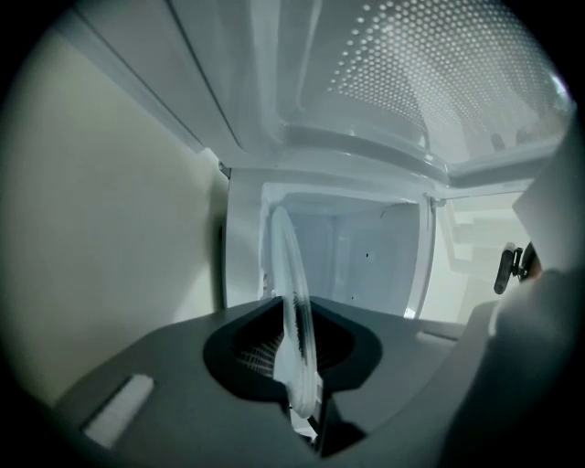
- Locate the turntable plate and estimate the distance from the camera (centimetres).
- [295, 307], 9.4 cm
